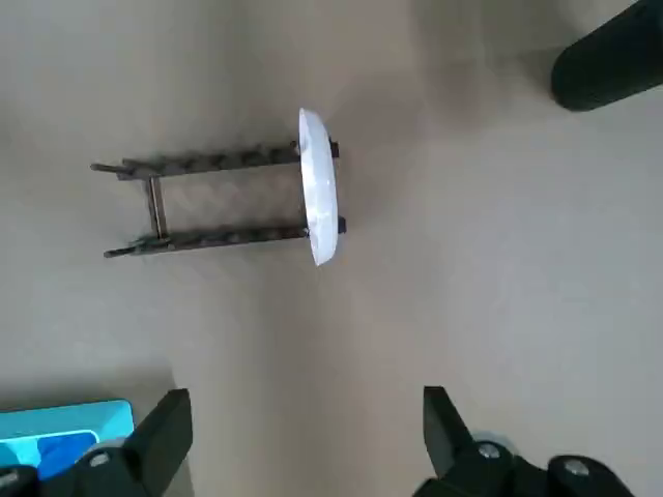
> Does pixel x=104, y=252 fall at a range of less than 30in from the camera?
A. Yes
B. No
A
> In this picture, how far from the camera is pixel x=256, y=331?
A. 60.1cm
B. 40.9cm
A
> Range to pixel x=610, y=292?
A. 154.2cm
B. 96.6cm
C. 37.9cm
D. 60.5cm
D
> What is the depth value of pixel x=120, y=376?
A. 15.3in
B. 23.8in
B
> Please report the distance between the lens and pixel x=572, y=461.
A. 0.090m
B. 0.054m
A
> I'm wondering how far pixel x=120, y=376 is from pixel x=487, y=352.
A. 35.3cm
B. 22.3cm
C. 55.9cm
C
